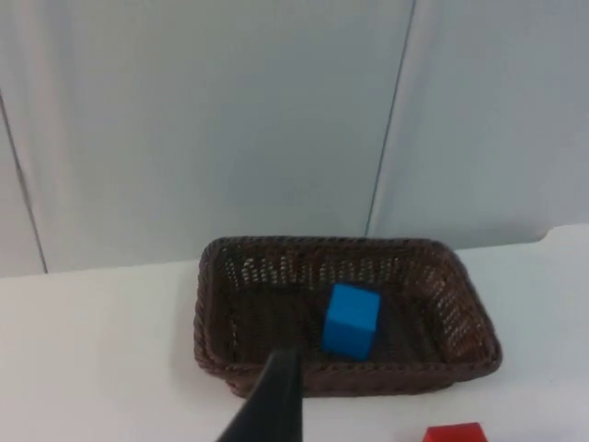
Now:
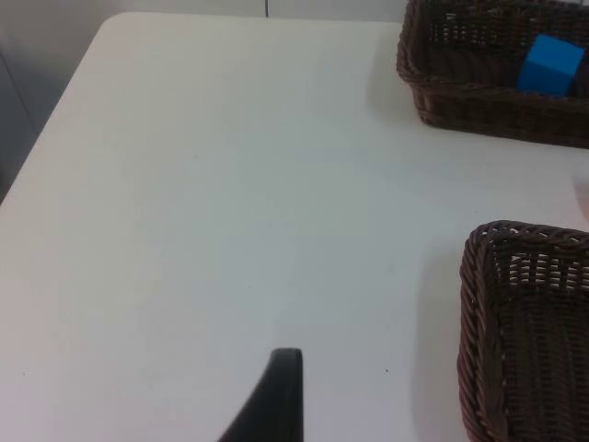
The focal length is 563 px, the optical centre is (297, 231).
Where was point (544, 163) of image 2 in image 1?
[366, 424]
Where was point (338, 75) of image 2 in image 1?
[135, 342]
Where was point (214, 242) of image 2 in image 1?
out of view
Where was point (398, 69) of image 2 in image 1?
[196, 358]
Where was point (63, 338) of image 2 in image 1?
out of view
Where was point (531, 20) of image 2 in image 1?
[325, 258]
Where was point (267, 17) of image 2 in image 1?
[46, 272]
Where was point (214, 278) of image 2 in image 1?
out of view
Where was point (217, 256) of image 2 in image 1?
out of view
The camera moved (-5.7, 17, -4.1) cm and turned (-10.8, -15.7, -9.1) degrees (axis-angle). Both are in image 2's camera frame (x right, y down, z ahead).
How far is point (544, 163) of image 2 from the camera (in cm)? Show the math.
Match in image 1: (366, 424)
Lens distortion: small
Corrected for the turn = (366, 424) rotated by (10.8, 15.7, 9.1) degrees = (500, 341)
Disparity in y = 341 - 163 = 178 px
Pixels from centre = 341 - 231 = 110 px
Depth = (focal length * move down - pixels from centre * move ahead) / disparity = (563 * 17 - 110 * (-4.1)) / 178 = (9571 - (-451)) / 178 = 10022 / 178 = 56.3 cm
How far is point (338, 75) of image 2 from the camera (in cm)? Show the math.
Match in image 1: (135, 342)
Lens distortion: small
Corrected for the turn = (135, 342) rotated by (10.8, 15.7, 9.1) degrees = (288, 218)
Disparity in y = 218 - 75 = 143 px
Pixels from centre = 218 - 231 = -13 px
Depth = (focal length * move down - pixels from centre * move ahead) / disparity = (563 * 17 - (-13) * (-4.1)) / 143 = (9571 - 53.3) / 143 = 9517.7 / 143 = 66.6 cm
